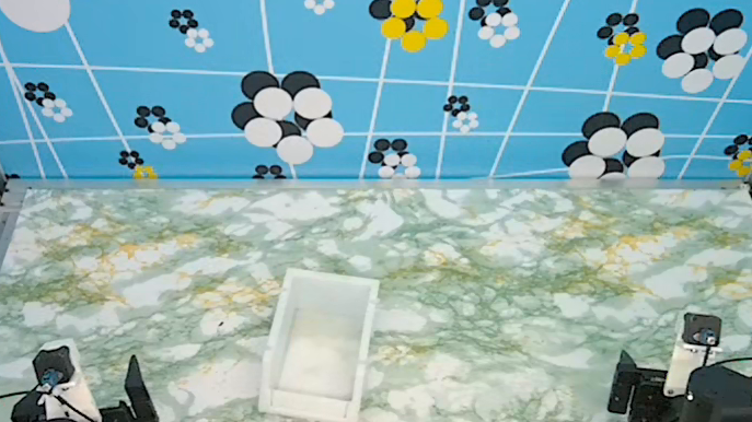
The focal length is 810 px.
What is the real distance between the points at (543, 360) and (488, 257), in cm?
17.4
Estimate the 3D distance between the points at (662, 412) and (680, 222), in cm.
42.7
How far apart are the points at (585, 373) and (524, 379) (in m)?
0.08
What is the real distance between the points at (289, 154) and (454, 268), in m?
0.31
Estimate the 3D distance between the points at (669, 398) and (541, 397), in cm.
17.7
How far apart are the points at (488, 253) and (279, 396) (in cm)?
37.6
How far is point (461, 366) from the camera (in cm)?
102.4
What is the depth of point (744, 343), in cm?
105.1
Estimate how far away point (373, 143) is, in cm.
121.5
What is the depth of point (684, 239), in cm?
115.5
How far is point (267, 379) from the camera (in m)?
0.95
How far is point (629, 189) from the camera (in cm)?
122.2
